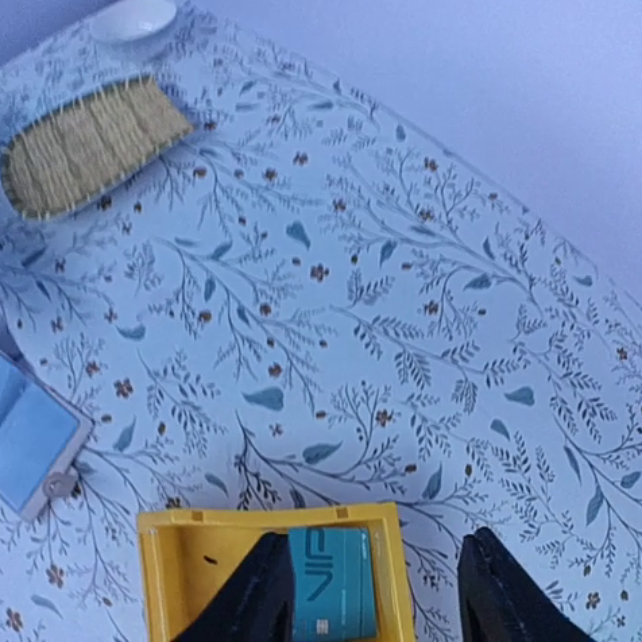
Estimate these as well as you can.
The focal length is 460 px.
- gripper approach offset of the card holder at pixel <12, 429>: 16.9 cm
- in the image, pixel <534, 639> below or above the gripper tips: below
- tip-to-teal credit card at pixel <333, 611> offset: 2.7 cm to the left, then 22.5 cm down, then 10.4 cm forward
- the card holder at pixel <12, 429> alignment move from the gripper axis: 30.3 cm to the left, then 12.7 cm down
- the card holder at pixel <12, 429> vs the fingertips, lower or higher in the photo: higher
